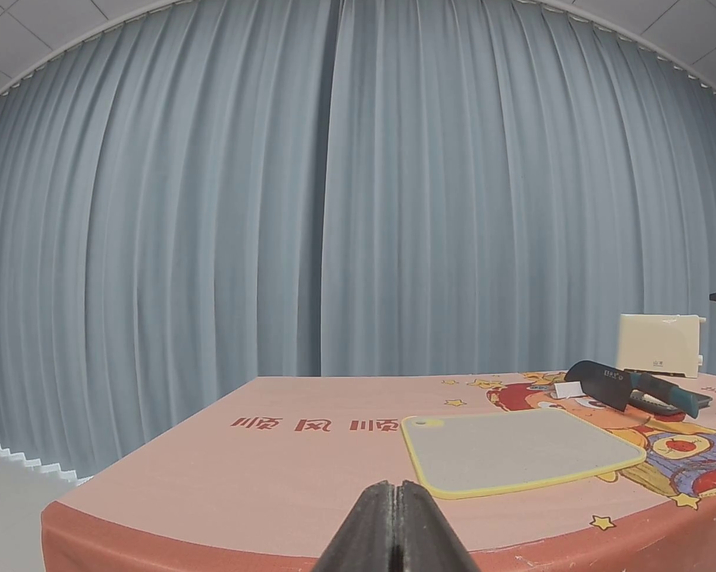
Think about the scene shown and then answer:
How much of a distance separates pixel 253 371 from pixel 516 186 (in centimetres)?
137.2

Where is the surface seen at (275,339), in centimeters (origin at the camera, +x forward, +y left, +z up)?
(119.6, 33.5, -20.8)

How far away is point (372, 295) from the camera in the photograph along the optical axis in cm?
119.5

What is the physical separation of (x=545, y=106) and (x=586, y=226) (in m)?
0.636

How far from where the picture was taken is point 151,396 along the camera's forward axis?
4.027 feet

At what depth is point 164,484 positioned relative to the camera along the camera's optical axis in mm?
215

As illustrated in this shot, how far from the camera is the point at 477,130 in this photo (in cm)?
126.2

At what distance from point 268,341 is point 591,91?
208.4 cm

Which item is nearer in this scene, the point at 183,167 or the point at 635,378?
the point at 635,378

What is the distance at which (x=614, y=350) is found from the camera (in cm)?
114.7

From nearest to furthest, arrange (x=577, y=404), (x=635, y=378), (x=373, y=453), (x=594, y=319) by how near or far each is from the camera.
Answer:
(x=373, y=453) < (x=635, y=378) < (x=577, y=404) < (x=594, y=319)

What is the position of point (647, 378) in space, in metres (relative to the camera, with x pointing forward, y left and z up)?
(0.307, -0.415, -0.119)

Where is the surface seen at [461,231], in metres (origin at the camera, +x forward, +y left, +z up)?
(1.221, -0.423, 0.235)

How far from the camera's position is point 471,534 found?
0.154 metres

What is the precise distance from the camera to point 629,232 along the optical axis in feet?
3.899

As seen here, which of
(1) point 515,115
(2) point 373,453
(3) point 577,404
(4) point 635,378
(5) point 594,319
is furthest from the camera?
(1) point 515,115

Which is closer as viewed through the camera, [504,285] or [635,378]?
[635,378]

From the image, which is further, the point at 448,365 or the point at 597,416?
the point at 448,365

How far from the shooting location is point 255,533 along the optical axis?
0.163 meters

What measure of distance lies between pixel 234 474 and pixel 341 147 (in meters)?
1.254

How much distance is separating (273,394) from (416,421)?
297mm

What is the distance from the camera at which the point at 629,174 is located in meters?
1.211

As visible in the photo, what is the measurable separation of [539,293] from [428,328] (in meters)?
0.539
